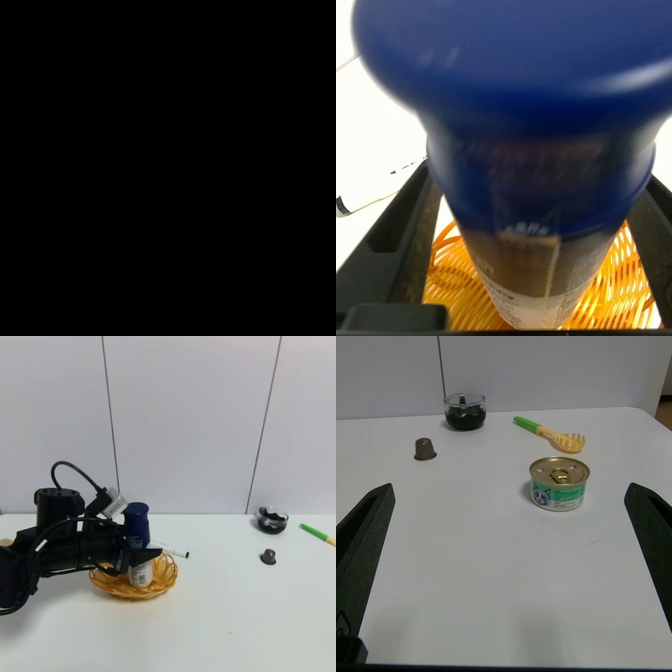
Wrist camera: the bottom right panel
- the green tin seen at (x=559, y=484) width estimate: 6.1 cm
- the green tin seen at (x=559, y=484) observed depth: 34.1 cm
